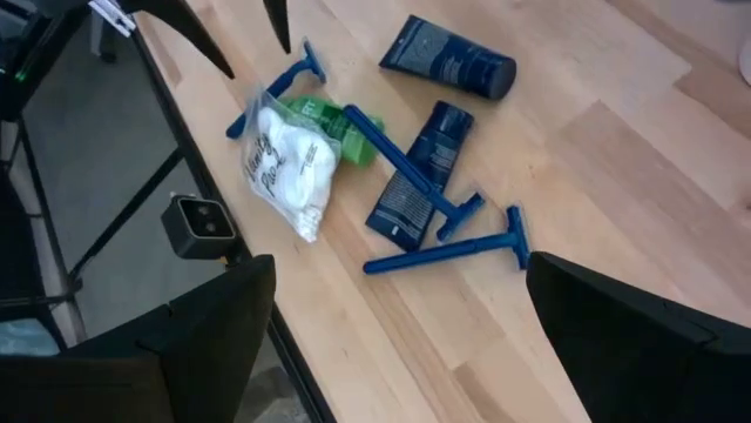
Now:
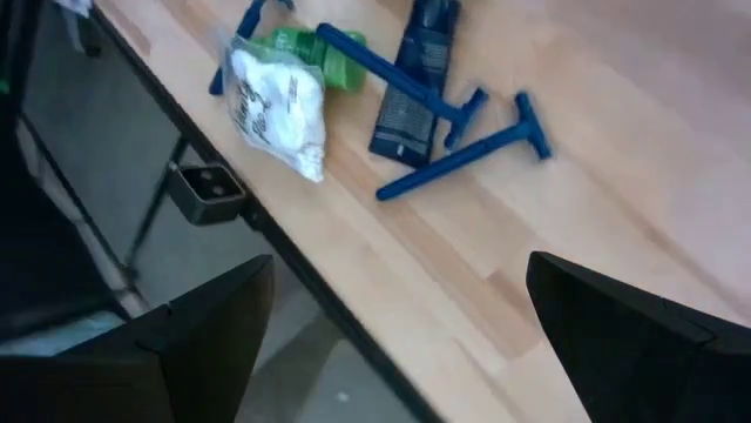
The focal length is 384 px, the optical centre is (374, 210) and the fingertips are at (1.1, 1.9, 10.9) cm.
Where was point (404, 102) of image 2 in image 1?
[407, 189]
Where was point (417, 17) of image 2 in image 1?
[434, 120]
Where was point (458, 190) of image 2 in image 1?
[442, 280]
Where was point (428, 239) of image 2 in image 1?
[404, 319]
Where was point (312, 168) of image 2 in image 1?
[308, 228]
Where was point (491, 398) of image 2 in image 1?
out of view
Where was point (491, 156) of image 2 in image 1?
[477, 256]
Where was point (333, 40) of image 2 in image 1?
[357, 121]
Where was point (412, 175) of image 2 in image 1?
[401, 256]
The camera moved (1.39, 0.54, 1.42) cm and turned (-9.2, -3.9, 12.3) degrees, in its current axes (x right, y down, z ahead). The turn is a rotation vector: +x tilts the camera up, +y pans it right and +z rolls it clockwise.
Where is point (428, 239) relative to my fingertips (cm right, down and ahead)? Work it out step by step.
In image 1: (404, 319)
Lens distortion: small
Corrected for the turn = (404, 319) rotated by (9.2, 3.9, -12.3) degrees = (445, 245)
Parallax in x = 445 − 428 = 17 px
Pixels from centre = 445 − 374 = 71 px
Depth = (focal length × move right − pixels from centre × move ahead) / parallax = (384 × 1.39 − 71 × 1.42) / 17 = (533.76 − 100.82) / 17 = 432.94 / 17 = 25.5 cm
Right of the camera = (x − centre x) × depth / focal length = (428 − 374) × 25.5 / 384 = 3.6 cm
Down from the camera = (y − centre y) × depth / focal length = (239 − 210) × 25.5 / 384 = 1.9 cm
Offset = (right, down, depth) − fingertips = (3.6, 1.9, 25.5) − (1.1, 1.9, 10.9) = (2.5, 0.0, 14.6) cm
Between the fingers? no
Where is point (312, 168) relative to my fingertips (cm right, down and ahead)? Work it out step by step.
In image 1: (308, 228)
Lens distortion: small
Corrected for the turn = (308, 228) rotated by (9.2, 3.9, -12.3) degrees = (333, 178)
Parallax in x = 333 − 312 = 21 px
Pixels from centre = 333 − 374 = -41 px
Depth = (focal length × move right − pixels from centre × move ahead) / parallax = (384 × 1.39 − (-41) × 1.42) / 21 = (533.76 − (-58.22)) / 21 = 591.98 / 21 = 28.2 cm
Right of the camera = (x − centre x) × depth / focal length = (312 − 374) × 28.2 / 384 = -4.6 cm
Down from the camera = (y − centre y) × depth / focal length = (168 − 210) × 28.2 / 384 = -3.1 cm
Offset = (right, down, depth) − fingertips = (-4.6, -3.1, 28.2) − (1.1, 1.9, 10.9) = (-5.7, -5.0, 17.3) cm
Between the fingers? no
